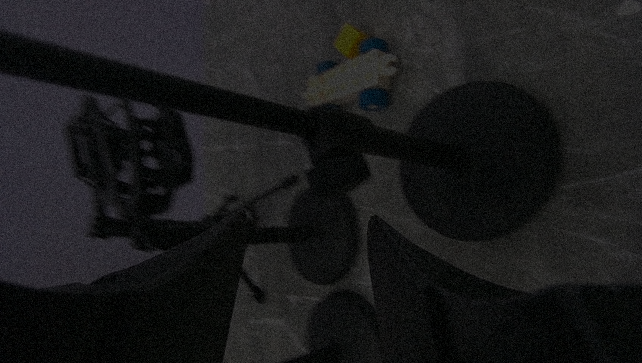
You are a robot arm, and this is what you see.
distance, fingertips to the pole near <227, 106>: 6.0 centimeters
